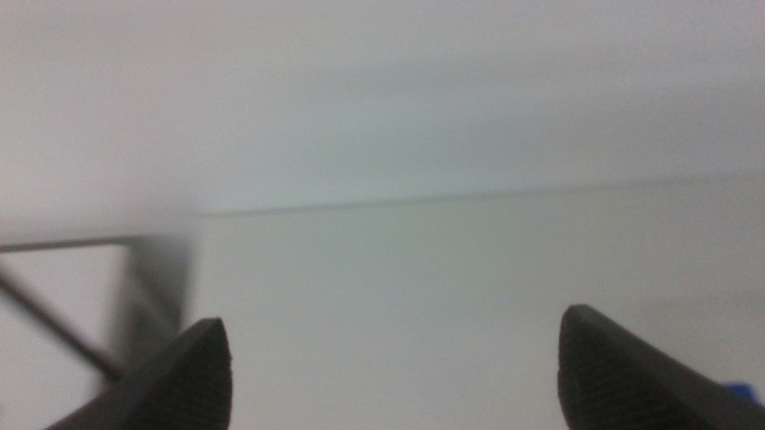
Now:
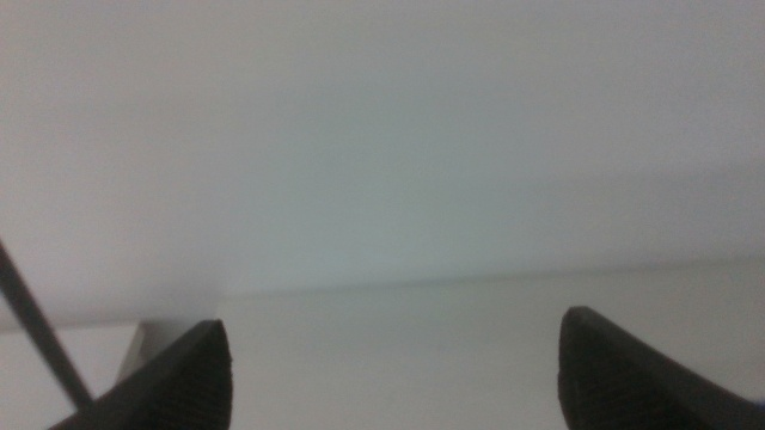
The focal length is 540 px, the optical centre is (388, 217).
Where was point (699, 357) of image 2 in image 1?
[678, 289]
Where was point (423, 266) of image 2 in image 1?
[411, 193]
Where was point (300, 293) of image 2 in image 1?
[287, 218]
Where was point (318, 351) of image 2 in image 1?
[308, 283]
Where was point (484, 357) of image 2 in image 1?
[469, 289]
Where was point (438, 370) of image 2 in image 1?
[424, 303]
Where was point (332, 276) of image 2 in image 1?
[319, 203]
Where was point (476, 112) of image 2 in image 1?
[468, 44]
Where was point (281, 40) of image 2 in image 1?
out of view
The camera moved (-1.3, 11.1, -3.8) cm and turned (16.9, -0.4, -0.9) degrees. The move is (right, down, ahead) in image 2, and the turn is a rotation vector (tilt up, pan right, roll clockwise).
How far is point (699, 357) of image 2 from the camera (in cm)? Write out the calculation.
Match in image 1: (678, 289)
Lens distortion: small
Without the rotation = (678, 289) rotated by (-16.9, 0.4, 0.9) degrees = (707, 469)
Shift in y = 469 - 357 = 112 px
Pixels from centre = 469 - 217 = 252 px
Depth = (focal length * move down - pixels from centre * move ahead) / shift = (540 * 11.1 - 252 * (-3.8)) / 112 = (5994 - (-957.6)) / 112 = 6951.6 / 112 = 62.1 cm
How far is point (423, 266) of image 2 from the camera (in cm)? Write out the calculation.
Match in image 1: (411, 193)
Lens distortion: small
Without the rotation = (411, 193) rotated by (-16.9, 0.4, 0.9) degrees = (415, 356)
Shift in y = 356 - 266 = 90 px
Pixels from centre = 356 - 217 = 139 px
Depth = (focal length * move down - pixels from centre * move ahead) / shift = (540 * 11.1 - 139 * (-3.8)) / 90 = (5994 - (-528.2)) / 90 = 6522.2 / 90 = 72.5 cm
